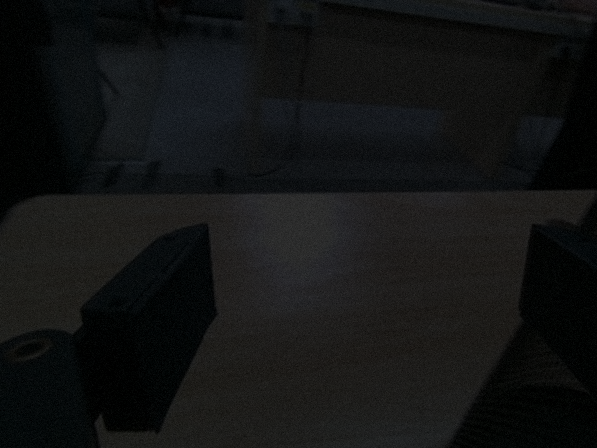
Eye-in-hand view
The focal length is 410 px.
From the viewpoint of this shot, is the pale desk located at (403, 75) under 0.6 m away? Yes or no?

No

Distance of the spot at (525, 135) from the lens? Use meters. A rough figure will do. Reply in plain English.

It's about 2.0 m away.

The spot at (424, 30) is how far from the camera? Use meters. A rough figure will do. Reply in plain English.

1.4 m or so.

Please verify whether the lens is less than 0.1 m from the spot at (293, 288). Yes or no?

No

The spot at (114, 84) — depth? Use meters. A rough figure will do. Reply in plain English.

Close to 2.3 m.

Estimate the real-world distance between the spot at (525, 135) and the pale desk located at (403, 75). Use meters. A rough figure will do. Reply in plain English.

About 0.9 m.

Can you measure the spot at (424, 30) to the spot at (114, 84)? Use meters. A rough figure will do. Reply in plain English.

Looks like 1.7 m.

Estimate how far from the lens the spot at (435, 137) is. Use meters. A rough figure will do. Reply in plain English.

I'd say 2.3 m.

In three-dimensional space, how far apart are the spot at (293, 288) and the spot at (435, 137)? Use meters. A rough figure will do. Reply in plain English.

2.2 m

